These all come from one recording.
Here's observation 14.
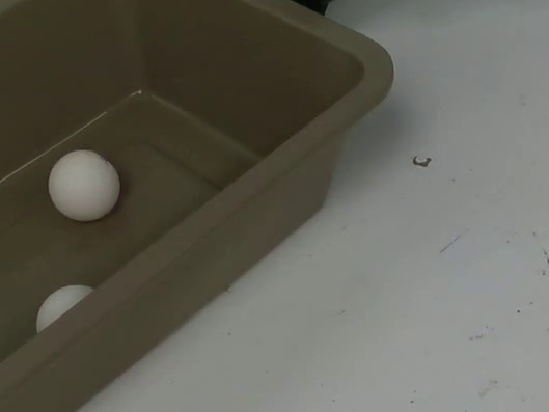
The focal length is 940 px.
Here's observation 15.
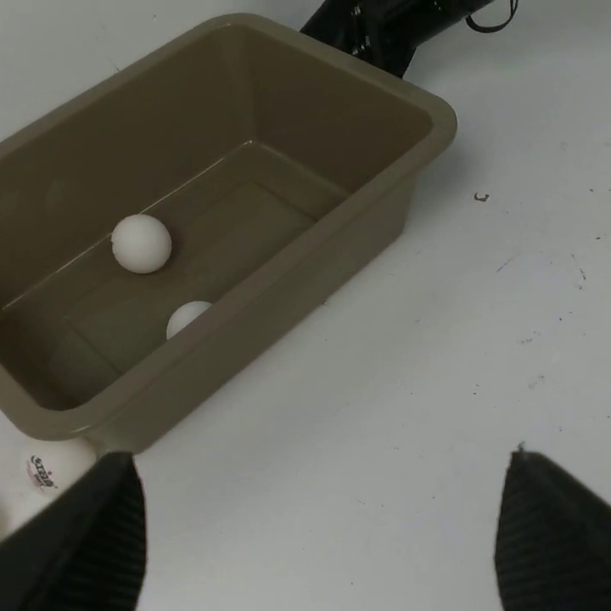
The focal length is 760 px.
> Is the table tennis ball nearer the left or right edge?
left
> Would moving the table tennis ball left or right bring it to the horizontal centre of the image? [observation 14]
right
